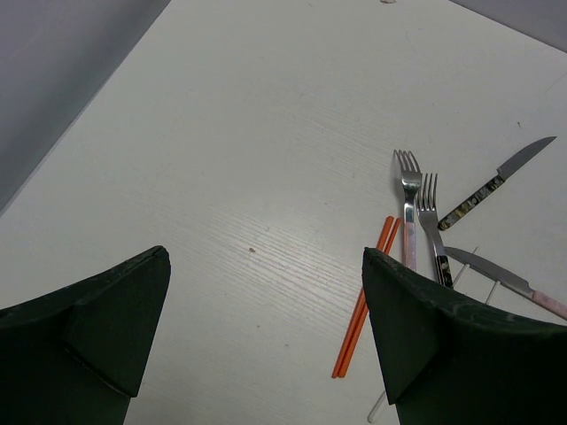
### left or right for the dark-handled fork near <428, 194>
right

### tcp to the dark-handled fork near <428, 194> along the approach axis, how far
21 cm

